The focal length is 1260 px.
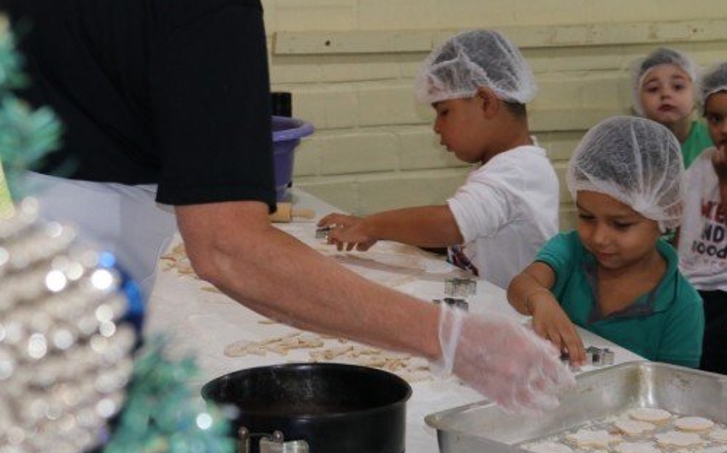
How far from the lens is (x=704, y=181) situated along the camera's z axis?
4253 millimetres

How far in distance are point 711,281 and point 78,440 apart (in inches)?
145

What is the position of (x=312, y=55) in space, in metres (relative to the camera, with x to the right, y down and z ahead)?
(-0.18, -0.59, 4.38)

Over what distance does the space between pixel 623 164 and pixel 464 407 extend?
3.44 feet

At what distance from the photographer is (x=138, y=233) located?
1802 mm

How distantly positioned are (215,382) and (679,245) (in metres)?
2.79

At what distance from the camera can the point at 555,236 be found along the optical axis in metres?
2.93

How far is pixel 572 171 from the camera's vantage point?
9.40 feet

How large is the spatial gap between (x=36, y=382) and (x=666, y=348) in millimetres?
2193

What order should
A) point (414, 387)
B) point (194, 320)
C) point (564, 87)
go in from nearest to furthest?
point (414, 387) < point (194, 320) < point (564, 87)

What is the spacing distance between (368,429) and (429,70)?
6.06 ft

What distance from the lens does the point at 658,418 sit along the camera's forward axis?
206 centimetres

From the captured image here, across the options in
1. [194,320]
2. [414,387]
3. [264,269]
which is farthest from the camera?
[194,320]

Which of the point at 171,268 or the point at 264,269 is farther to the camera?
the point at 171,268

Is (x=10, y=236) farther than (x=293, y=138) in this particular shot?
No

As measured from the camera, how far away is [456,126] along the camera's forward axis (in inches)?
134

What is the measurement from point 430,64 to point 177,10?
196 cm

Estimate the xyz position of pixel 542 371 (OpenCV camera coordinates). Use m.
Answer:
(0.24, 0.20, 1.73)

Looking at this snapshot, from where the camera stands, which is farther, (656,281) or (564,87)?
(564,87)

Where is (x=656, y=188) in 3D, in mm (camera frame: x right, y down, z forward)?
(629, -81, 2746)

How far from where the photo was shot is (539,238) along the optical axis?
3246 millimetres

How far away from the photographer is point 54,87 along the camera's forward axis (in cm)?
163

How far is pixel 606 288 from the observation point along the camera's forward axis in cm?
272
